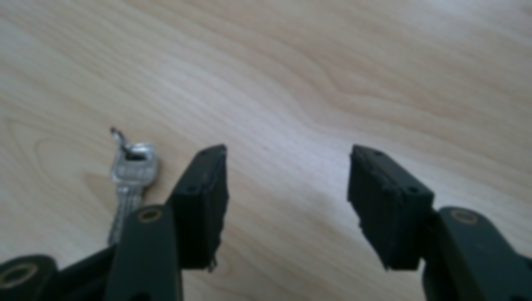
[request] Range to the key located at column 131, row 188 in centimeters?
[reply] 14.5 cm
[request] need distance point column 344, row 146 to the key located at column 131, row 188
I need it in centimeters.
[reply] 11.9 cm
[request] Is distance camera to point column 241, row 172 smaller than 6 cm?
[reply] no
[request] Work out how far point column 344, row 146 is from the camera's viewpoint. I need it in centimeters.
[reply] 15.4 cm
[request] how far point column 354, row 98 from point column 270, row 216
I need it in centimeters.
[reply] 8.4 cm
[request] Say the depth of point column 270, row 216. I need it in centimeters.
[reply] 14.7 cm
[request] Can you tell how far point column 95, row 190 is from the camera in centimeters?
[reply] 15.8 cm
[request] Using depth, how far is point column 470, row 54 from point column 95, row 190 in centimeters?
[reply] 23.7 cm
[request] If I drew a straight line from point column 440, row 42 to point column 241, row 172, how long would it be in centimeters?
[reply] 14.5 cm
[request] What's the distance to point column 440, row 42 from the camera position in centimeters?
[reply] 16.7 cm
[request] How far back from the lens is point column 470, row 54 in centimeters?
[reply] 16.3 cm
